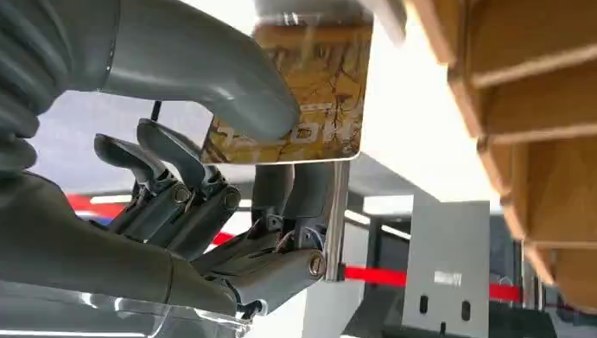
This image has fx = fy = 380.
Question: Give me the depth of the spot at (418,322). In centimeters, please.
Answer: 95.8 centimeters

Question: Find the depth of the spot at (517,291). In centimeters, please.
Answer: 123.6 centimeters

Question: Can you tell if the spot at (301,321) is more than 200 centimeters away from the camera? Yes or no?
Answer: Yes

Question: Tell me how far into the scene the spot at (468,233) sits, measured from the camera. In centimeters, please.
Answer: 102.2 centimeters

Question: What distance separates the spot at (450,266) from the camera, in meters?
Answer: 1.001 meters

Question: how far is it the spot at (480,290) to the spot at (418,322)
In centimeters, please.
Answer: 17.8 centimeters

